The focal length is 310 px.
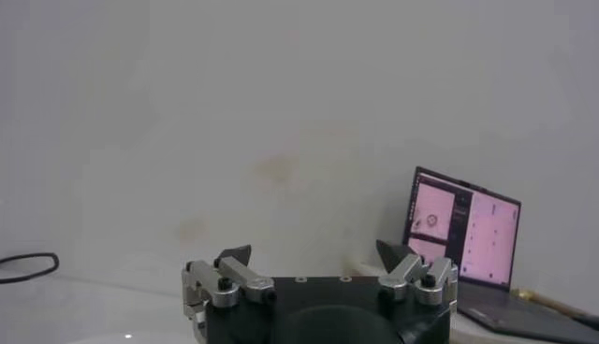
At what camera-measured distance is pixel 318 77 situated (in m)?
0.726

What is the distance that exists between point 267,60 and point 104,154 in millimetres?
394

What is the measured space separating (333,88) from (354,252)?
408 mm

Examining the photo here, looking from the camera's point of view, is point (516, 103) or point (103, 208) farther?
point (516, 103)

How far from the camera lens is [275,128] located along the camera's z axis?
70.2 cm

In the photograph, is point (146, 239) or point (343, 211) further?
point (343, 211)

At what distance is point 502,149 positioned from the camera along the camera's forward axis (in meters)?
0.891

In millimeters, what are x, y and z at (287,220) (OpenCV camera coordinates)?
(-33, 99, 719)

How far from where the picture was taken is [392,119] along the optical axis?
783 millimetres

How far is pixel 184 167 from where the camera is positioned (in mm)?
653

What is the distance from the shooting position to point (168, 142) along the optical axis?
643 mm

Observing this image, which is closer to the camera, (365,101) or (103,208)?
(103,208)

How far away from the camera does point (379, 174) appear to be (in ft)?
2.561

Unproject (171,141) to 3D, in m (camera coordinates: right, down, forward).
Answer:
(-0.273, -0.076, 0.645)

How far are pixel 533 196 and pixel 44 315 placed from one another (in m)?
1.205

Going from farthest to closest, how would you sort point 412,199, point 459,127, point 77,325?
point 459,127 > point 412,199 > point 77,325

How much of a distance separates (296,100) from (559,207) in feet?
3.000

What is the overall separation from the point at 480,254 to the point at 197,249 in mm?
681

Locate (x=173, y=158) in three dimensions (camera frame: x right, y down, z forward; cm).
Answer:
(-27.0, -4.1, 64.7)

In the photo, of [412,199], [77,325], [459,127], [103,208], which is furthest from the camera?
[459,127]

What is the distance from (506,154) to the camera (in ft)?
2.945

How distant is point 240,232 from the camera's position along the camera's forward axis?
2.262 ft

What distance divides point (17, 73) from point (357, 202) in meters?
0.759
